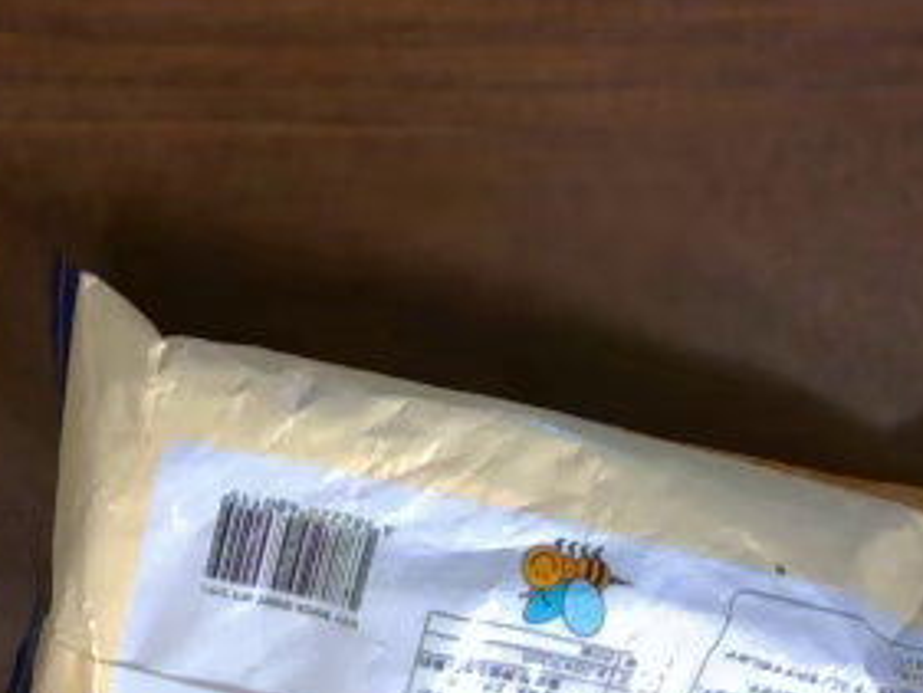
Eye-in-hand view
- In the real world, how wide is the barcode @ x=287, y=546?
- about 1.4cm
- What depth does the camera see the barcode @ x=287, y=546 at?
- about 16.4cm
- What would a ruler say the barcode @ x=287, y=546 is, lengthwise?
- about 2.4cm
